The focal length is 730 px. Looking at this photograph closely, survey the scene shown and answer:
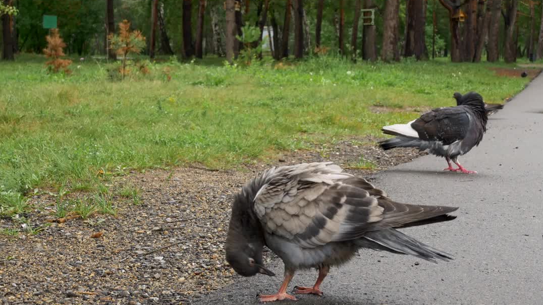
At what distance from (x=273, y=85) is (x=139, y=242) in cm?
1431

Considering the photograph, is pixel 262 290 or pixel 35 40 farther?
pixel 35 40

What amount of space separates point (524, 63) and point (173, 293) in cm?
5475

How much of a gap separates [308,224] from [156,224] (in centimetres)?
223

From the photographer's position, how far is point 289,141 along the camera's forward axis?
10.6m

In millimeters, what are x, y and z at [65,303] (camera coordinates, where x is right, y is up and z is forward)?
(-1232, -907, 4371)

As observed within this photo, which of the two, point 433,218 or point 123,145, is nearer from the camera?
point 433,218

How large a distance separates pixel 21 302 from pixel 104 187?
267cm

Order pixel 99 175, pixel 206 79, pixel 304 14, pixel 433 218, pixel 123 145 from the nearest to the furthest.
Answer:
1. pixel 433 218
2. pixel 99 175
3. pixel 123 145
4. pixel 206 79
5. pixel 304 14

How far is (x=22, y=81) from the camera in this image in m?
19.8

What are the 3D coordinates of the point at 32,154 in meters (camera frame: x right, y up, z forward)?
(-2.84, -0.02, 8.65)

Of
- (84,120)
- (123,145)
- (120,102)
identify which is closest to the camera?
(123,145)

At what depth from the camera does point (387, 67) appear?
28549 mm

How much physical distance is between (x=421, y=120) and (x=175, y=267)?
4.76 metres

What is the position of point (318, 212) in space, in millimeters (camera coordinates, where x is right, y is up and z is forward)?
(267, -347, 4168)

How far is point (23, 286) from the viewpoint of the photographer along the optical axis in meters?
4.61

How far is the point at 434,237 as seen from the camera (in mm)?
5946

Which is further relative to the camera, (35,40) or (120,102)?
(35,40)

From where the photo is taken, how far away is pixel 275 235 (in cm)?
431

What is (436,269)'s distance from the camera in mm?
5119

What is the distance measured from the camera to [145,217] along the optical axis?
246 inches

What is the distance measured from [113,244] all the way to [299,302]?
5.85 ft

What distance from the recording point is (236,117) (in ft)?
41.9
